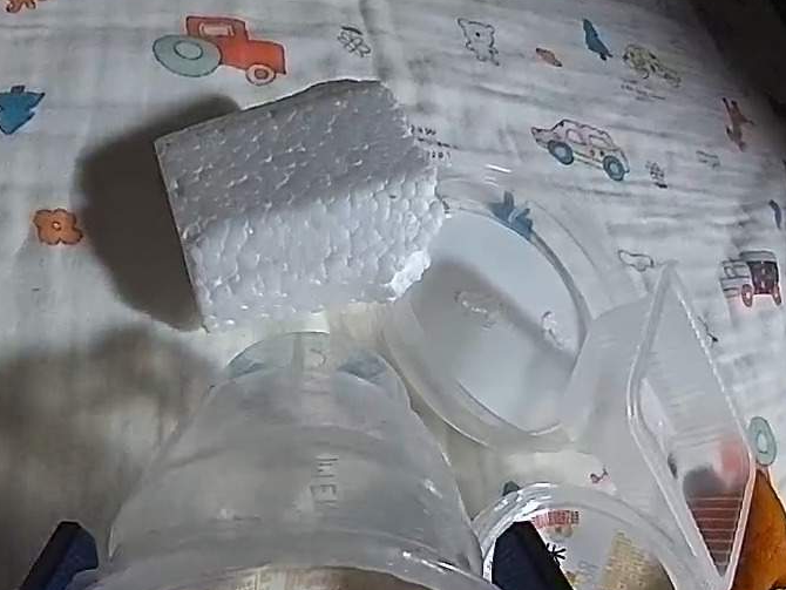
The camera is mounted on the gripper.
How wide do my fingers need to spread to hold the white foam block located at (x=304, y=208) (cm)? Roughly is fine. 6 centimetres
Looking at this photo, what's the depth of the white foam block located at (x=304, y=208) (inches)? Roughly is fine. 6 inches
